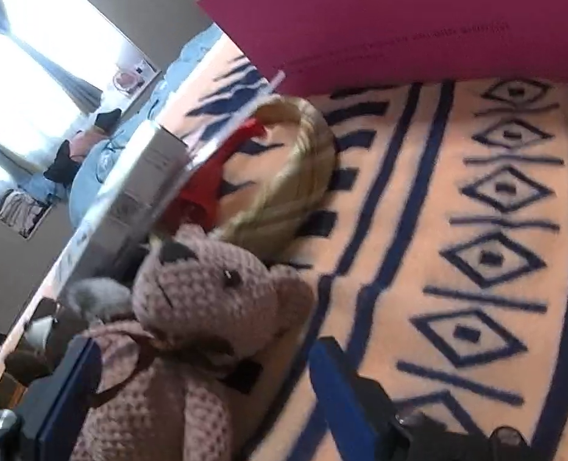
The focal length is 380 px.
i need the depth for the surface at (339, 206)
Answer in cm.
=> 18.8
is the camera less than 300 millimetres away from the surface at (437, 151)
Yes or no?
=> yes
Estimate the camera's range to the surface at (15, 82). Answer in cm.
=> 186.2
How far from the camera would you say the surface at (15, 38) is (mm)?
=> 1784
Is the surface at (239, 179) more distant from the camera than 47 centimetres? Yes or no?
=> no
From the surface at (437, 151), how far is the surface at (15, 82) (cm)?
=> 264.6
